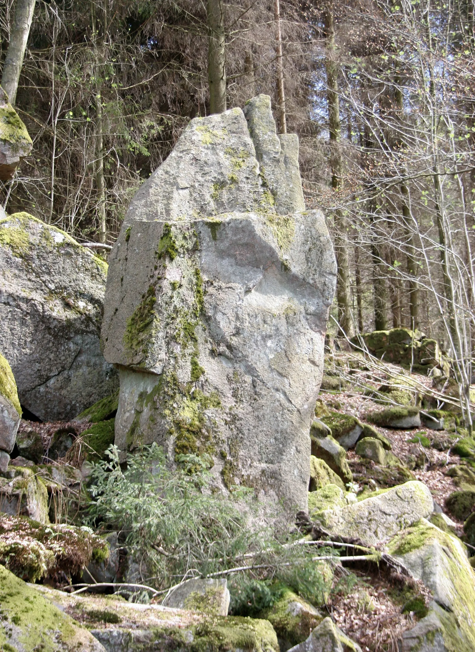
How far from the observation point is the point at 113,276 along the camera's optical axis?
15.1 ft

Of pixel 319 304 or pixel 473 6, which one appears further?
pixel 473 6

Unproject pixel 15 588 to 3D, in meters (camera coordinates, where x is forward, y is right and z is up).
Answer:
(1.94, -0.78, -0.93)

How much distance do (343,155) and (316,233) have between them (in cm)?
887

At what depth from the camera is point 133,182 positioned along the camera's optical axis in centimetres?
1052

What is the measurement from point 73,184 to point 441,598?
941cm

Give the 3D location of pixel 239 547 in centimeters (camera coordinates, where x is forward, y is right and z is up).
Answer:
(319, 1, -129)

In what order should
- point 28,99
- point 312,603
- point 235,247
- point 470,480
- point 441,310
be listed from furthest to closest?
point 28,99, point 441,310, point 470,480, point 235,247, point 312,603

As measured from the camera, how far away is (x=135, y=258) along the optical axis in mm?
4414

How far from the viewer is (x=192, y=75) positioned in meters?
11.0

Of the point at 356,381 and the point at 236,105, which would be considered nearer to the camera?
the point at 356,381

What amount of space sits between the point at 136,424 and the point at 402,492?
2033 mm

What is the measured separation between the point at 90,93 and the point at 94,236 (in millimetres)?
2607

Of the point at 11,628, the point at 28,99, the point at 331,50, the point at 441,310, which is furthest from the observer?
the point at 331,50

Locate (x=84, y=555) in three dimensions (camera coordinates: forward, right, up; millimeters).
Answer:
(2828, -789, -1183)

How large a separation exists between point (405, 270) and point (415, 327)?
5.75ft

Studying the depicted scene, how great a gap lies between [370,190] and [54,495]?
25.4 ft

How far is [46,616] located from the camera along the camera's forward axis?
1.86 meters

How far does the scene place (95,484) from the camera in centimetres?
374

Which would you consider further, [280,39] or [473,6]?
[280,39]

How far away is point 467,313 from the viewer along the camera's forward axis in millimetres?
8281

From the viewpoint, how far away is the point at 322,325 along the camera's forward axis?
444 cm

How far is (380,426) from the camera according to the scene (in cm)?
791
